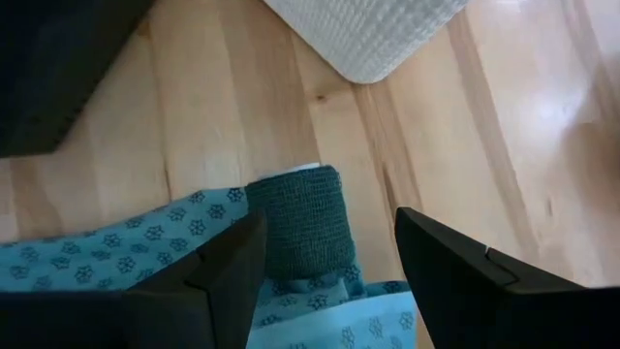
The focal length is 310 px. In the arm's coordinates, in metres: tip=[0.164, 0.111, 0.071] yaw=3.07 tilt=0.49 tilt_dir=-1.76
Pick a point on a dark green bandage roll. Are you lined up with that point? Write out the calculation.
Dark green bandage roll: at (302, 222)
Spot straight below the gripper: (321, 223)
Error right in the picture ≈ -0.010 m
Error up in the picture ≈ 0.000 m
Picture right, in the arm's axes = (cos(yaw), sin(yaw)) = (cos(3.07), sin(3.07)) = (-0.997, 0.072)
Picture up, in the arm's axes = (-sin(yaw), cos(yaw)) = (-0.072, -0.997)
Move = error right × picture right + error up × picture up = -0.010 × (-0.997, 0.072) + 0.000 × (-0.072, -0.997) = (0.010, -0.001) m
Goal = tip + move = (0.164, 0.111) + (0.010, -0.001) = (0.174, 0.110) m
Length of the move = √(0.010² + (-0.001)²) = 0.010 m
Lined up (within 0.02 m)? 0.010 < 0.02, so yes
